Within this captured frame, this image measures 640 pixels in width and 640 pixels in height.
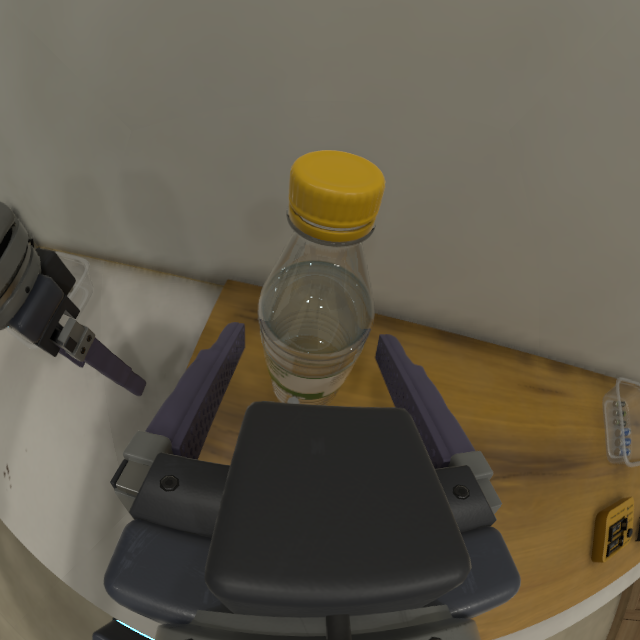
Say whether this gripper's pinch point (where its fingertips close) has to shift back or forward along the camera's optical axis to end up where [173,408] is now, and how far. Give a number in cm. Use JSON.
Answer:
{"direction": "back", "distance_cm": 8.4}

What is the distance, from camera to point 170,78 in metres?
0.123

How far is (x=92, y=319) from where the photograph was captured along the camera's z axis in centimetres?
29.0

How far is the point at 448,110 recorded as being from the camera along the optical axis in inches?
4.76

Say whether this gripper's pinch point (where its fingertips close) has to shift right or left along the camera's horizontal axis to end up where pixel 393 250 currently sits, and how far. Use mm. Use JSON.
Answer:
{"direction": "right", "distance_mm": 69}

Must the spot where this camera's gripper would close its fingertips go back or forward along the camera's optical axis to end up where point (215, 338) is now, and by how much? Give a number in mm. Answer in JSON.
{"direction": "forward", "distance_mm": 111}

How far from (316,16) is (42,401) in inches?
18.45

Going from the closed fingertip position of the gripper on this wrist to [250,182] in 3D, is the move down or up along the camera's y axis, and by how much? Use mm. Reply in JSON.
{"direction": "up", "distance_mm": 123}

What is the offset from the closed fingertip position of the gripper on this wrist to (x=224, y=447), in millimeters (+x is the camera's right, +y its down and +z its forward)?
(-82, 103, 57)

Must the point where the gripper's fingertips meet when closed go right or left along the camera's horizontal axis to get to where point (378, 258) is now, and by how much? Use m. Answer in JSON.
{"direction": "right", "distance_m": 0.058}

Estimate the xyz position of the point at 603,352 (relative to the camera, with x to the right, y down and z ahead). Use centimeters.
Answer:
(42.1, 4.8, 25.9)

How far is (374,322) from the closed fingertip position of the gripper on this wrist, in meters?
0.155

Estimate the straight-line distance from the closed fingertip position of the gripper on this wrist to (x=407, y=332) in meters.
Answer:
0.173

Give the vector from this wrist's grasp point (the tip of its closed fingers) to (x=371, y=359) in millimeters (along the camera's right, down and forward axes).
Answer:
(59, 28, 117)

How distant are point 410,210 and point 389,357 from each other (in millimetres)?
118

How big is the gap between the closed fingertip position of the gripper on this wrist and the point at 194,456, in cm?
10.1

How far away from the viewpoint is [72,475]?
190 millimetres

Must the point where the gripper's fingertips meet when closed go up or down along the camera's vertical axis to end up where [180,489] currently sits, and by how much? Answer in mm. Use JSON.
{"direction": "down", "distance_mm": 24}

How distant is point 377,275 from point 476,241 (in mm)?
100

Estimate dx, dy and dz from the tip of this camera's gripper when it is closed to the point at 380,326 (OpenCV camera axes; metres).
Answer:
(0.073, -0.006, 0.138)
